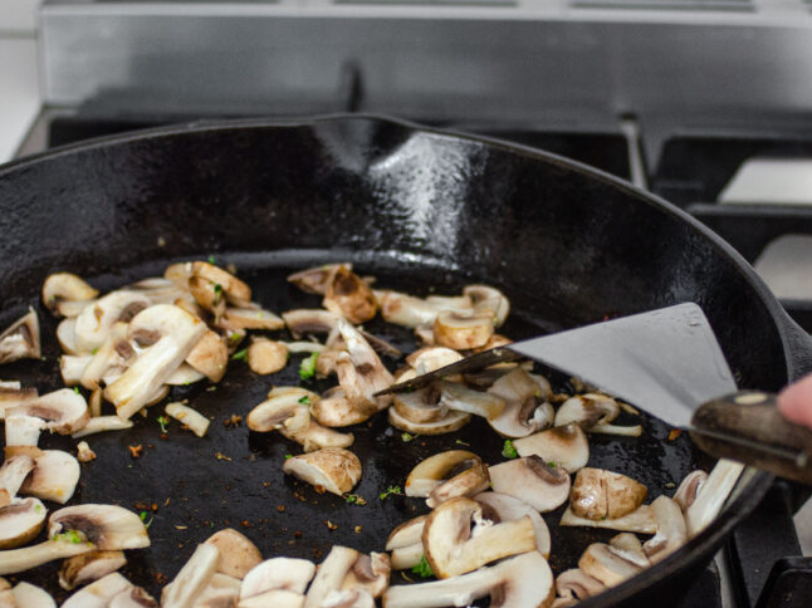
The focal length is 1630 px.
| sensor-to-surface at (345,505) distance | 557 mm |
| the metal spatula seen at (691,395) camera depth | 479 mm |
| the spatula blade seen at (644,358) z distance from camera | 497 mm |
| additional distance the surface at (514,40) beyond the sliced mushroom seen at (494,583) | 257 mm |
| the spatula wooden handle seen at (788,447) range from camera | 408 mm |
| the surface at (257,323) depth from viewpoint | 635 mm |
